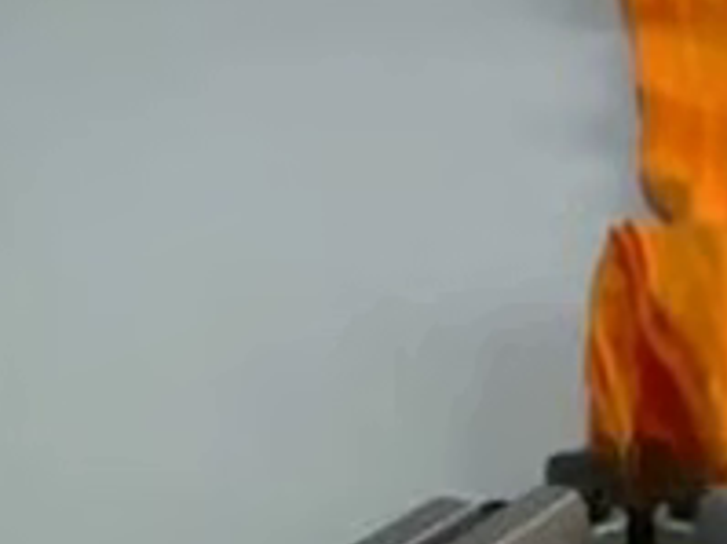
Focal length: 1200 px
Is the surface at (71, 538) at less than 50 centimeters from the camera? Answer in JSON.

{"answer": true}

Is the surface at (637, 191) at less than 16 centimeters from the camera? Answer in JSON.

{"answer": false}

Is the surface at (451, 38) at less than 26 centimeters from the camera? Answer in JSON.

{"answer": false}

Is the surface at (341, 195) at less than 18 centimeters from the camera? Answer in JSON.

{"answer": false}

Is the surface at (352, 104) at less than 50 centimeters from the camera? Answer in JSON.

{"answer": true}

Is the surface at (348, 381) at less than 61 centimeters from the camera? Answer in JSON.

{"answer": true}

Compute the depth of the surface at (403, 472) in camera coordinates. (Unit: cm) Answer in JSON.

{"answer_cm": 22.6}

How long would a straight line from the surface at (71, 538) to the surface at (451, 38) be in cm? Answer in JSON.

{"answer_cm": 21.1}

